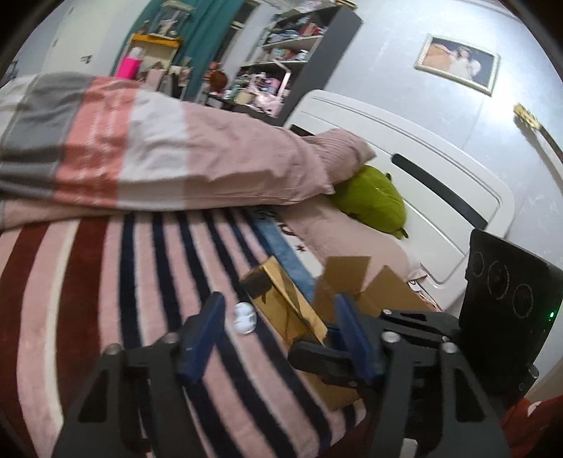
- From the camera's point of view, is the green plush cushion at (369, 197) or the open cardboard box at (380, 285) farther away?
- the green plush cushion
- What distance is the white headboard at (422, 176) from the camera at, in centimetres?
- about 75.4 centimetres
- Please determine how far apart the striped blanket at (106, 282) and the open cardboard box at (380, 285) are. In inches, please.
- about 18.7 inches
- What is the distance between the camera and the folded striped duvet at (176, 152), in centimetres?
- about 43.0 centimetres
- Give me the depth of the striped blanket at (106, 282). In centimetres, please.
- about 25.9 centimetres
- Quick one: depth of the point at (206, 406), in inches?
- about 7.9 inches
